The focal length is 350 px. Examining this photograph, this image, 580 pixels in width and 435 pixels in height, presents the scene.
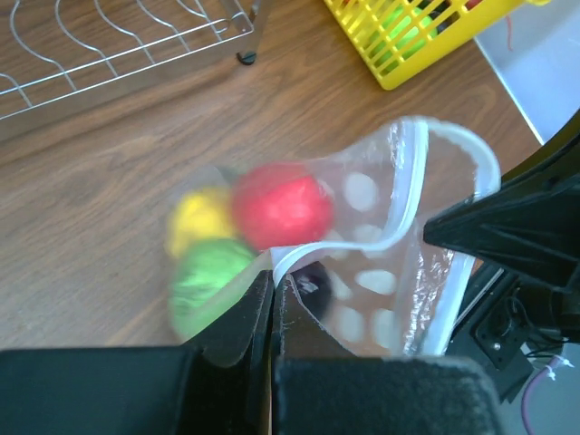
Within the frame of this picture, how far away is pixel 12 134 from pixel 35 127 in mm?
19

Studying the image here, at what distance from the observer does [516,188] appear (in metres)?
0.182

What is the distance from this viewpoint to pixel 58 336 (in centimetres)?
32.3

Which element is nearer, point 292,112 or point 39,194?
point 39,194

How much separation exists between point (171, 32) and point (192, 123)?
110 mm

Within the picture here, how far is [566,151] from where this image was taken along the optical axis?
6.62 inches

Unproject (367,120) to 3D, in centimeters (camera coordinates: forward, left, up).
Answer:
(47.8, -9.7, 13.6)

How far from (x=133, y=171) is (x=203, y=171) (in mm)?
71

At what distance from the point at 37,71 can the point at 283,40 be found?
276mm

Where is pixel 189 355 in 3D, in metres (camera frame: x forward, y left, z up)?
(0.036, 0.011, -0.014)

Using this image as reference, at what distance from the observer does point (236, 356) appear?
6.6 cm

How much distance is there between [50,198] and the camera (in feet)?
1.108

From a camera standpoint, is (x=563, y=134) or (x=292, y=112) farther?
(x=292, y=112)

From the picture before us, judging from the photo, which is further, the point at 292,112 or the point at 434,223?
the point at 292,112

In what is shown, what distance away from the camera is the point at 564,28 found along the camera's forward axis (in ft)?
1.718

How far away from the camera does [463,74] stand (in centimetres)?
55.5

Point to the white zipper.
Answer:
(412,181)

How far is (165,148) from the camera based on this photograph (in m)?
0.382
